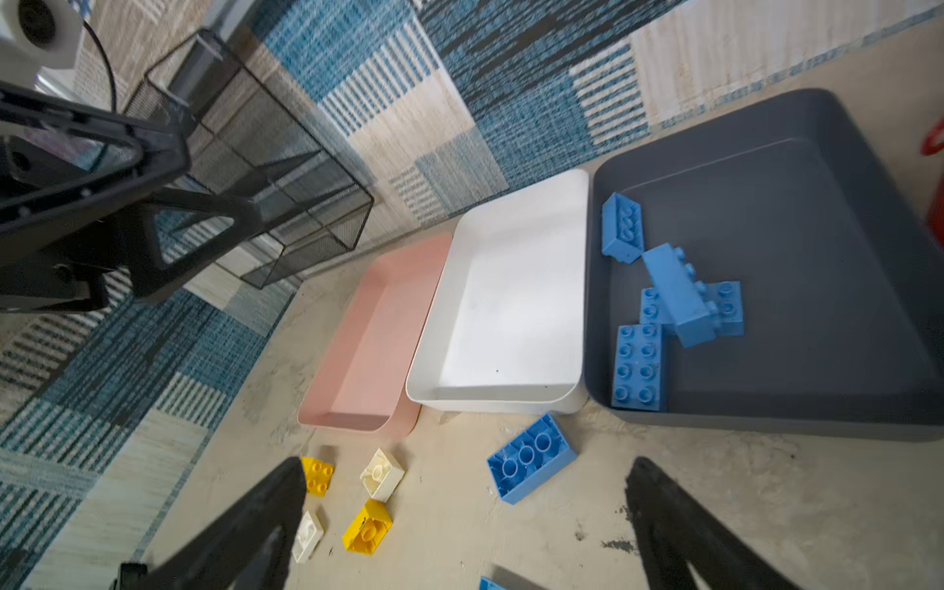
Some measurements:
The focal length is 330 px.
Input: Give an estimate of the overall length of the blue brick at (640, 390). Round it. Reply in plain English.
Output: I'd say 6 cm.
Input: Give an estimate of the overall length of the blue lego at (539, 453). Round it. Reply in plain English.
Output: I'd say 6 cm.
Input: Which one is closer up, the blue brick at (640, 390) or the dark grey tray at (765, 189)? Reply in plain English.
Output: The blue brick, it seems.
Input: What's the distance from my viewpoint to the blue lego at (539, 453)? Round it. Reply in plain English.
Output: About 25 cm from the camera.
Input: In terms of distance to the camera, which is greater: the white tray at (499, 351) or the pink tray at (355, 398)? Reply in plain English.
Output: Looks like the pink tray.
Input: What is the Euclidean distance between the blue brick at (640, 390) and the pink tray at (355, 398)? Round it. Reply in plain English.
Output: Just about 35 cm.
